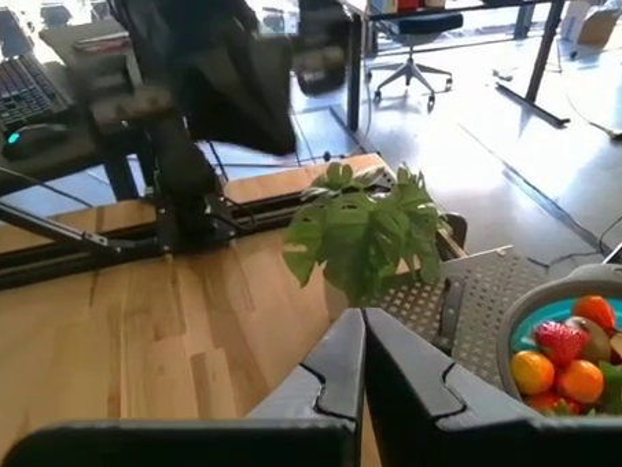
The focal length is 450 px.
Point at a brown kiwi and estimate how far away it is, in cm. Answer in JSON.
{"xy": [596, 352], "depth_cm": 33.0}
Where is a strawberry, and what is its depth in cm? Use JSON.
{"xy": [559, 338], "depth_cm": 32.3}
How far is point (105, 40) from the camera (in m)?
1.201
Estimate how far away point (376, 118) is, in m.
3.069
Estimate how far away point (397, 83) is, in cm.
353.2
